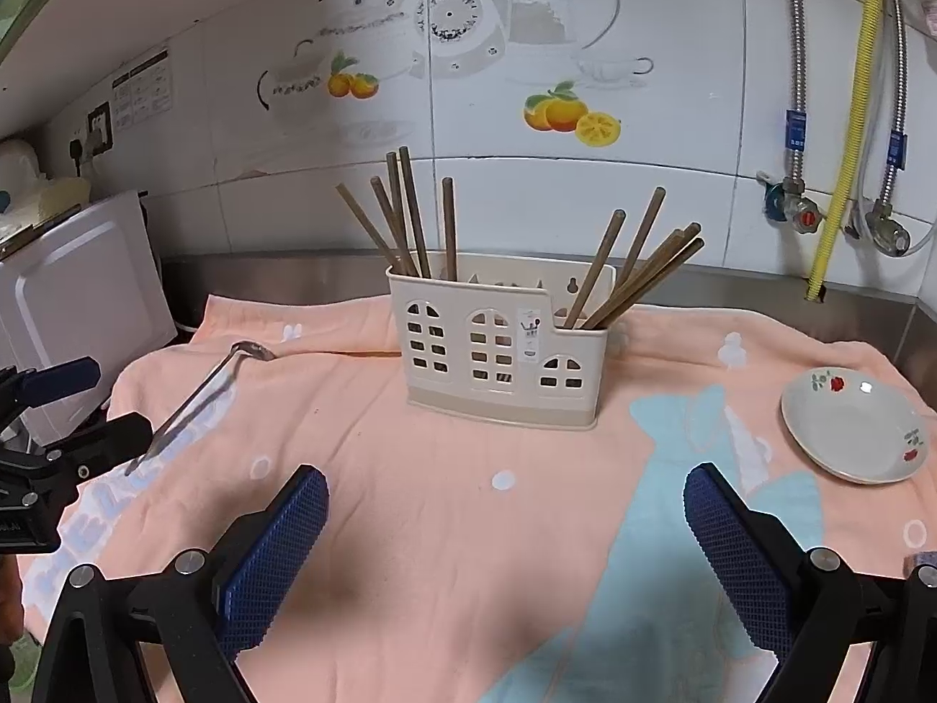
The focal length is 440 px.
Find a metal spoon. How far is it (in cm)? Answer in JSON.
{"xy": [253, 350], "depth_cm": 47.6}
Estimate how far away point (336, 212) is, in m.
0.50
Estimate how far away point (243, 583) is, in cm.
6.5
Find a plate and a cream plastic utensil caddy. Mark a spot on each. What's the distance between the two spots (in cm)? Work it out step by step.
Plate: pixel (854, 425), depth ≈ 36.4 cm
Cream plastic utensil caddy: pixel (486, 350), depth ≈ 38.3 cm
Gap in the image plane ≈ 40.4 cm
Depth gap = 38.3 − 36.4 = 1.9 cm
Straight-line distance = √(gap in the image plane² + depth gap²) = √(40.4² + 1.9²) = 40.4 cm
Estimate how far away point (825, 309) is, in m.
0.43
